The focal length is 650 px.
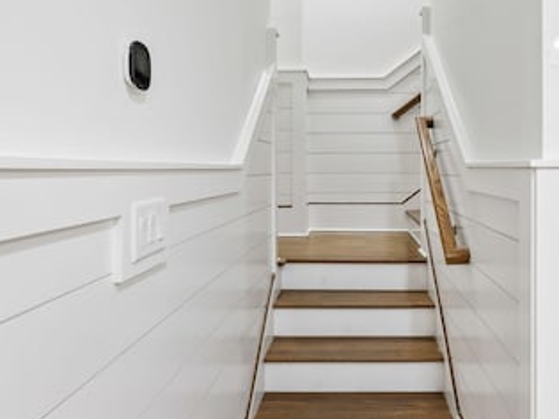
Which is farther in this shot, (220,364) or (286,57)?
(286,57)

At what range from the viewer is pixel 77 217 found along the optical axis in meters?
0.90

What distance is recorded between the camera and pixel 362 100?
437 centimetres

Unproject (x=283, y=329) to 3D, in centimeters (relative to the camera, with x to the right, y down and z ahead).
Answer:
(2, 53, 293)

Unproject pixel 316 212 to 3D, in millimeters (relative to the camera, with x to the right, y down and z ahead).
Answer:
(270, 16, 4544)

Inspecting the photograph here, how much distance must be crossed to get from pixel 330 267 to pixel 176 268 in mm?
1815

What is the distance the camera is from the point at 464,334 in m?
2.17

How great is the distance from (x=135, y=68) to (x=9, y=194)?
1.49 feet

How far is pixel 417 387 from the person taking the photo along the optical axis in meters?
2.62

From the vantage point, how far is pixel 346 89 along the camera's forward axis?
4361mm

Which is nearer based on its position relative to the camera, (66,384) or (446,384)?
(66,384)

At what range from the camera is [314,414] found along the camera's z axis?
8.13 feet

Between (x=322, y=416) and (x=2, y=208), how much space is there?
1958 mm

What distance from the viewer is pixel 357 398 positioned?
2566 millimetres

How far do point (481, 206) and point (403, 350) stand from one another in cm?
98

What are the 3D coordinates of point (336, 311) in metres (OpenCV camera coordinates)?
(0.26, 0.45, 2.88)

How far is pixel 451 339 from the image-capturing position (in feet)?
7.93

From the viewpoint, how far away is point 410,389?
2630 millimetres

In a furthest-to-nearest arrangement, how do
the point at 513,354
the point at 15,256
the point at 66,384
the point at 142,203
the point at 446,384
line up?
the point at 446,384 > the point at 513,354 > the point at 142,203 > the point at 66,384 > the point at 15,256

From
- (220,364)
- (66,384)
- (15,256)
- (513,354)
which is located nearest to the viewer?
(15,256)

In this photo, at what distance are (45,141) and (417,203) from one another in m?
3.61

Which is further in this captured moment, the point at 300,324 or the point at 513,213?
the point at 300,324

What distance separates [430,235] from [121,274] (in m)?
2.13
